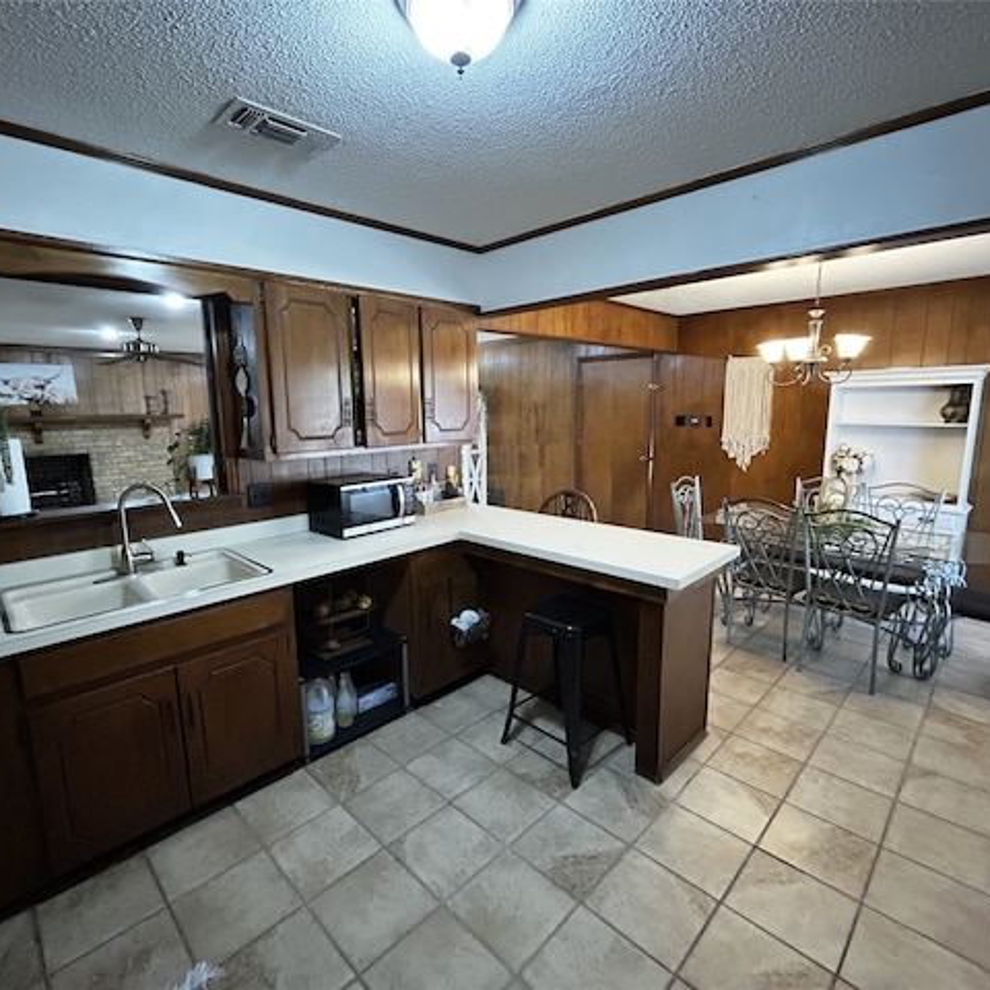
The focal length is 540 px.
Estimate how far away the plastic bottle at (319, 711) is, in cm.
234.6
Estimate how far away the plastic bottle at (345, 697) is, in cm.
246.1
